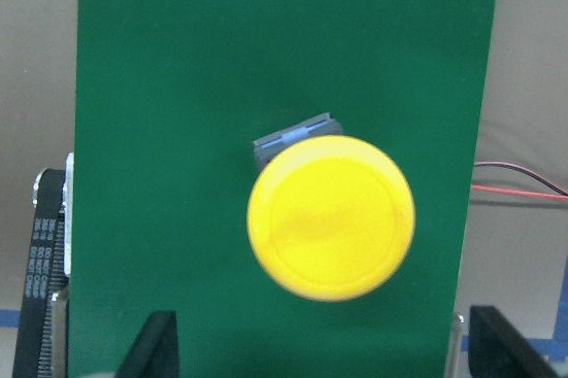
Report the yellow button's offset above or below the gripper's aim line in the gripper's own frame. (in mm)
Up 39 mm.
